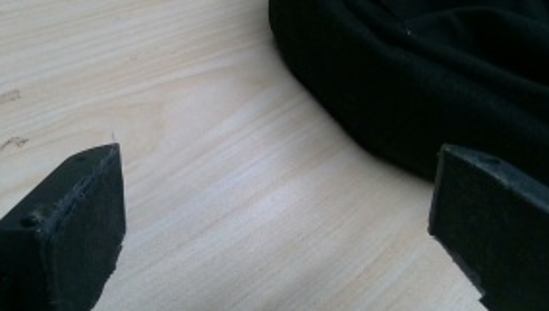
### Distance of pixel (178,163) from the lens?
~17.3 cm.

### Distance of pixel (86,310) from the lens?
~7.6 cm.

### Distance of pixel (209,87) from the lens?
~20.2 cm.

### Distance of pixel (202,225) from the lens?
~15.9 cm.

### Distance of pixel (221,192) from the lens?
~16.9 cm.

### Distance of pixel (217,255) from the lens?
~15.3 cm.

